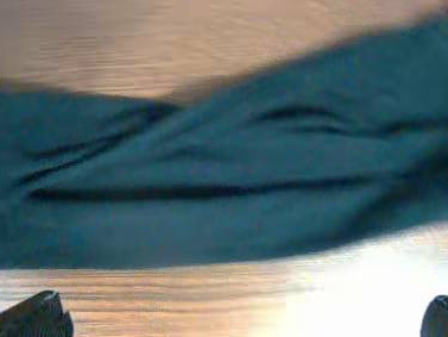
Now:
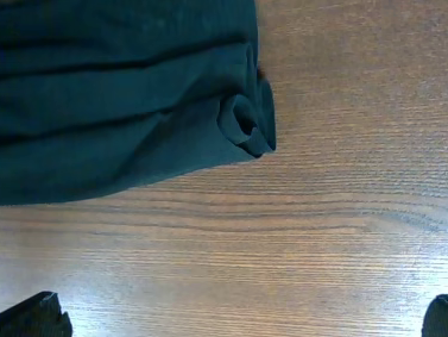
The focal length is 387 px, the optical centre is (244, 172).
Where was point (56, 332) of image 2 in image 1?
on the gripper
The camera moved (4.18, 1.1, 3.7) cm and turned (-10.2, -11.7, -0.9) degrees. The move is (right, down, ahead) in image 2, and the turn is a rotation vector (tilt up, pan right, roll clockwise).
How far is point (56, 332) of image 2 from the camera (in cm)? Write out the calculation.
In image 1: it moves with the camera, so can't triangulate
Depth ≈ 9.1 cm
